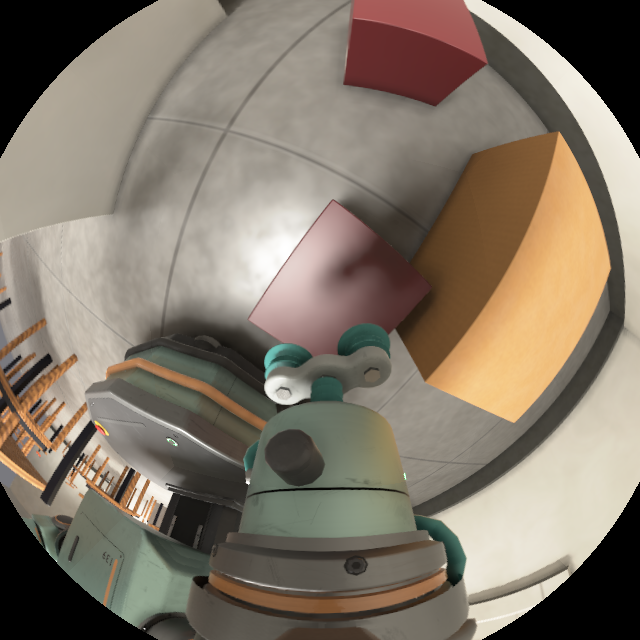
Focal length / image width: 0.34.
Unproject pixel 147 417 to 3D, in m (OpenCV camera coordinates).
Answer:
(-0.237, 0.134, 0.209)

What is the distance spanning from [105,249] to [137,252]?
148 mm

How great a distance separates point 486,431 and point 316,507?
1.00 meters

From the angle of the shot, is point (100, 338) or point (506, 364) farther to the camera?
point (100, 338)

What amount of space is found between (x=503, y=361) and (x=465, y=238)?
0.549ft

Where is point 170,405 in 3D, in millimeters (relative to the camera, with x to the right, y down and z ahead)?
(-207, 118, 233)

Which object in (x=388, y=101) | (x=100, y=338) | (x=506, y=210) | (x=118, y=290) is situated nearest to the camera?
(x=506, y=210)

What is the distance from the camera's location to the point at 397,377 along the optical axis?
0.48m

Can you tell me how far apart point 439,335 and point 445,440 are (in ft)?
2.22

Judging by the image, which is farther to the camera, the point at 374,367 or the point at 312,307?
the point at 312,307

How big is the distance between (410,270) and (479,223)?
12.5 cm

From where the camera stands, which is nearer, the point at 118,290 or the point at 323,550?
the point at 323,550

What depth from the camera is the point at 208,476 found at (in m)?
0.27

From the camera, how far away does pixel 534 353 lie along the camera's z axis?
0.19 meters

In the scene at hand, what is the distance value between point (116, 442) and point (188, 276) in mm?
448

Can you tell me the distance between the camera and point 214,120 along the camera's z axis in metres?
0.25

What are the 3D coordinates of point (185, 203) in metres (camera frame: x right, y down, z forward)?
(-0.261, -0.226, 0.320)

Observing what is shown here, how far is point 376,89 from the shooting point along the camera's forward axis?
21.8 centimetres

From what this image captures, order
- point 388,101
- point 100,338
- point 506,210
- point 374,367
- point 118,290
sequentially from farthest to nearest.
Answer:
point 100,338 → point 118,290 → point 388,101 → point 506,210 → point 374,367

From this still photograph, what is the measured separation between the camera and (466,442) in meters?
0.64

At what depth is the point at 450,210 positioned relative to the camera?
28.8 cm

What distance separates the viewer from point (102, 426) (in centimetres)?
26.2

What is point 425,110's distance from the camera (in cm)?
23.0
